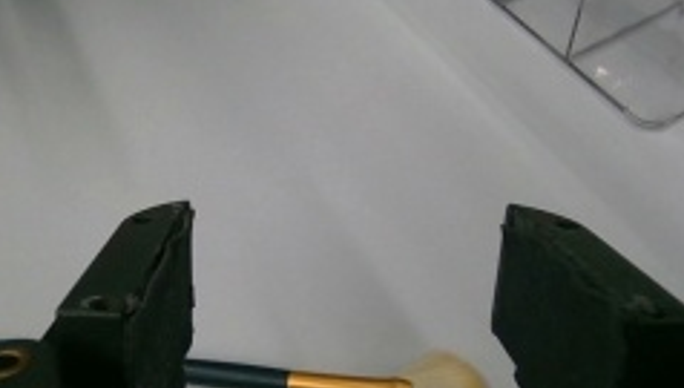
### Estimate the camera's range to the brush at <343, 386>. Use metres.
about 0.18 m

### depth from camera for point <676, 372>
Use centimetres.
about 7 cm

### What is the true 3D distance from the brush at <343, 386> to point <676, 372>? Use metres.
about 0.12 m

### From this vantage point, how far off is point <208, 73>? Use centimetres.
about 27 cm

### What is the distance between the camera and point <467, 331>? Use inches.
about 8 in

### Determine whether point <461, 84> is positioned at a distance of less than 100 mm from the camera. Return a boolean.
false

